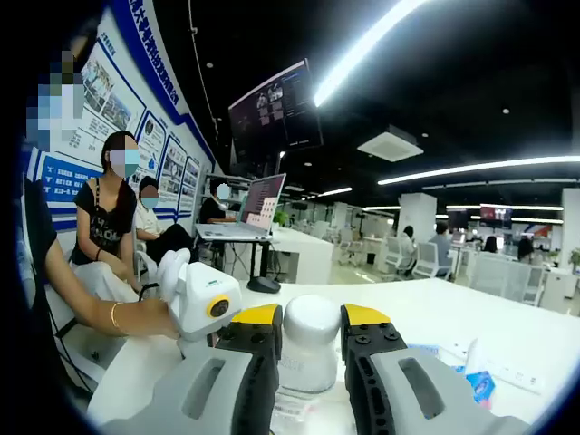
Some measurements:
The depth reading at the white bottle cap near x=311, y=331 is 0.10 m.
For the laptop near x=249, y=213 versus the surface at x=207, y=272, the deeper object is the laptop near x=249, y=213.
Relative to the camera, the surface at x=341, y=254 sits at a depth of 4.54 m.
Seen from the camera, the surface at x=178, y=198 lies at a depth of 2.85 m.
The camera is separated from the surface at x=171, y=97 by 1.59 m.
